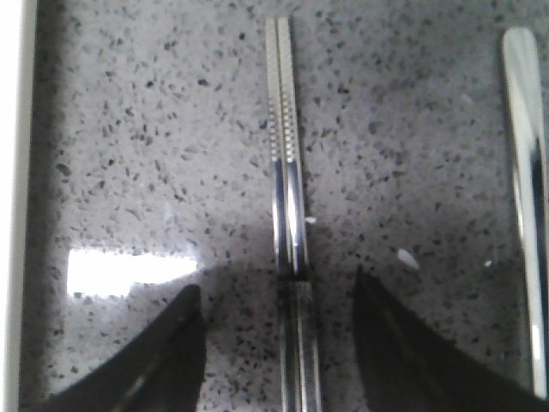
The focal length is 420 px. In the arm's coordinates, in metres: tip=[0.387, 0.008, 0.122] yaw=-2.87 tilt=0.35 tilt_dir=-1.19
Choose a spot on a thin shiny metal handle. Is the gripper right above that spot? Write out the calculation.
Thin shiny metal handle: at (521, 63)
Where the gripper would land: (283, 303)
Gap right in the picture ≈ 0.068 m
Gap up in the picture ≈ 0.066 m
Picture right, in the arm's axes = (cos(yaw), sin(yaw)) = (cos(-2.87), sin(-2.87)) = (-0.963, -0.268)
Picture up, in the arm's axes = (-sin(yaw), cos(yaw)) = (0.268, -0.963)
Move = gap right * picture right + gap up * picture up = 0.068 * (-0.963, -0.268) + 0.066 * (0.268, -0.963) = (-0.048, -0.082) m
Target = tip + move = (0.387, 0.008) + (-0.048, -0.082) = (0.339, -0.074) m
Distance to move = sqrt((-0.048)^2 + (-0.082)^2) = 0.095 m
Lined up (within 0.02 m)? 0.095 >= 0.02, so no
